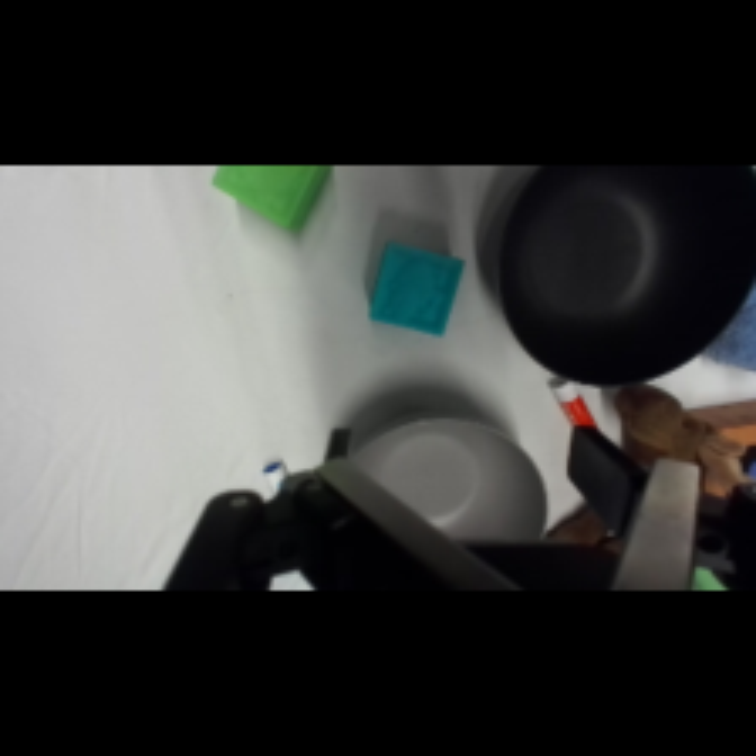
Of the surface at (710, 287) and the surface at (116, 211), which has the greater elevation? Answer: The surface at (710, 287).
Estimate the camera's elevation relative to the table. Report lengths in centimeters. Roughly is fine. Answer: 35 cm.
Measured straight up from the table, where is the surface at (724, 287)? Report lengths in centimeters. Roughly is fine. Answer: 5 cm.
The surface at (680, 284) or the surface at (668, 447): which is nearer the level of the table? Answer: The surface at (680, 284).
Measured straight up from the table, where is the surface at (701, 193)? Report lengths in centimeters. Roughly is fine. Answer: 3 cm.
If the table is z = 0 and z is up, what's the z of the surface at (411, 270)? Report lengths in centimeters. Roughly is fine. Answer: 5 cm.
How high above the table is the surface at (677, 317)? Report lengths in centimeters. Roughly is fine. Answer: 3 cm.
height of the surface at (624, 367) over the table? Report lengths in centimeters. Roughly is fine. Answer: 5 cm.
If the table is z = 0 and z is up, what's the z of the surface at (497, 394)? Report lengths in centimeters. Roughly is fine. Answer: 0 cm.
